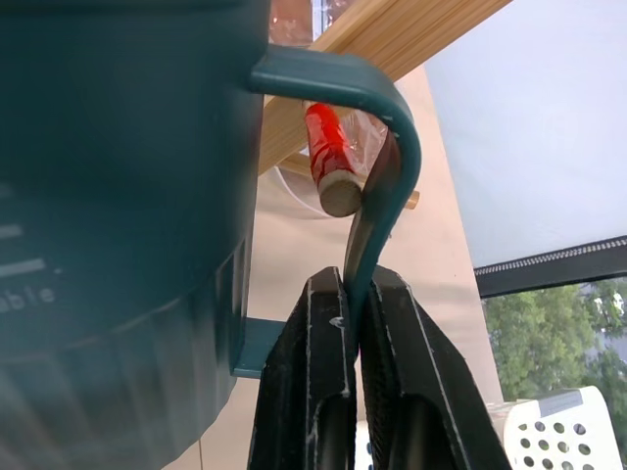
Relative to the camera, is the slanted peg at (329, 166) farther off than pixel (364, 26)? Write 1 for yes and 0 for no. 0
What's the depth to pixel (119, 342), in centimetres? 6.8 centimetres
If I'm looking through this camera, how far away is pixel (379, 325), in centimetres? 7.0 centimetres
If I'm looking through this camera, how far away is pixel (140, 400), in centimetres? 8.4 centimetres
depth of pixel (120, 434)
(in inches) 3.5 inches
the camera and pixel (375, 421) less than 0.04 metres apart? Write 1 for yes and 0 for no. 0
